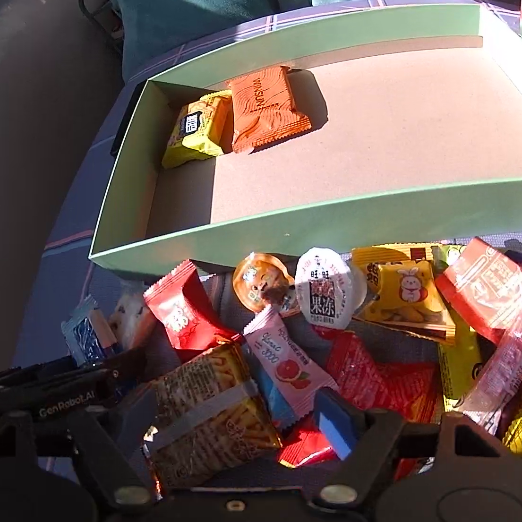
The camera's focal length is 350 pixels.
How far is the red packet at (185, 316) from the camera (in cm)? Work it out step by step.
Physical size ≈ 3.6 cm
Edges: (165, 329), (210, 301)
Size in pixels = sqrt((210 - 165)^2 + (329 - 301)^2) = 53 px
Depth = focal length * physical size / size in pixels = 350 * 3.6 / 53 = 23.8 cm
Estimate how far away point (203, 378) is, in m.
0.208
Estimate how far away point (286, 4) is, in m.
0.450
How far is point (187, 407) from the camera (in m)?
0.204
